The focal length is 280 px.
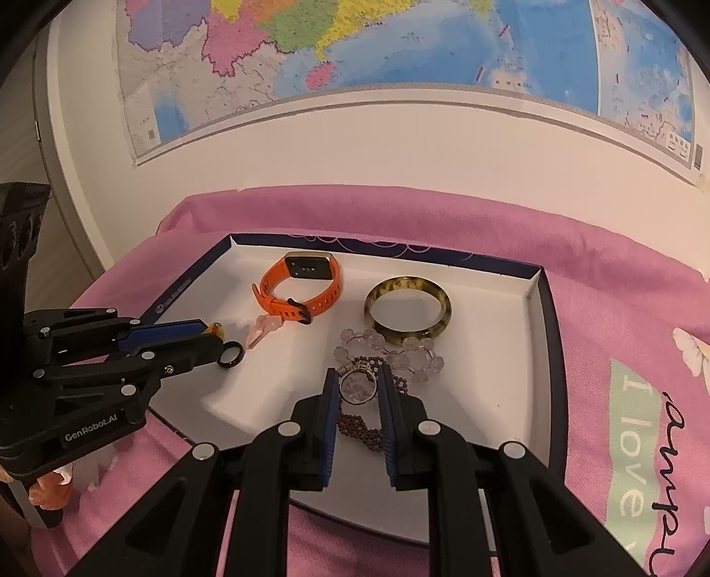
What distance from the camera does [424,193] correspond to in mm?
271

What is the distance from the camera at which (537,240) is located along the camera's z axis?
0.228 meters

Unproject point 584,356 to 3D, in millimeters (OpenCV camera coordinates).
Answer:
(161, 44, 142)

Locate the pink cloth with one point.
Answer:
(628,311)

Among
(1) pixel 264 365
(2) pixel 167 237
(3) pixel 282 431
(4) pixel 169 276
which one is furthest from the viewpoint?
(2) pixel 167 237

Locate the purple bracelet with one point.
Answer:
(360, 427)

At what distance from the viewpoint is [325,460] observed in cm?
6.8

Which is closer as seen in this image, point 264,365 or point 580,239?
point 264,365

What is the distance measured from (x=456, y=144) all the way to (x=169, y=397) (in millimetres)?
328

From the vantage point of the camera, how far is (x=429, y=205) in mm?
266

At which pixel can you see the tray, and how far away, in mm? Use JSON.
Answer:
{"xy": [491, 352], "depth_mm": 163}

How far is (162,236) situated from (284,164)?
0.279m

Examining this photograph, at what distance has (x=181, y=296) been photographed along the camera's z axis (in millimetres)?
227

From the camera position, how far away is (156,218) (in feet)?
1.770

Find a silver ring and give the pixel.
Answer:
(357, 385)

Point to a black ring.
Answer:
(231, 355)

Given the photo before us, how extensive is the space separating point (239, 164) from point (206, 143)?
77mm

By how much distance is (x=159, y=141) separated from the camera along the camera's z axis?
383 millimetres

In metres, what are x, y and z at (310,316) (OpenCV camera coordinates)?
(-0.032, 0.020, 0.201)

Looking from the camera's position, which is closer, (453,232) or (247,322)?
(247,322)

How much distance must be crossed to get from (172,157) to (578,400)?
0.630m

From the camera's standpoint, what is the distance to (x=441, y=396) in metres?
0.145
